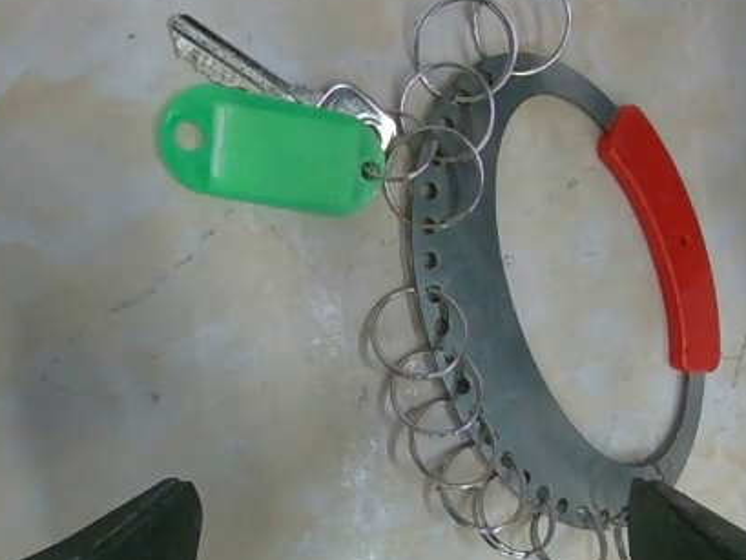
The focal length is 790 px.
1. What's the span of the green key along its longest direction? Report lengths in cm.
4.7 cm
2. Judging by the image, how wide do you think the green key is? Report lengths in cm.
2.2 cm
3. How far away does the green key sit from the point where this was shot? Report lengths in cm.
16.5 cm
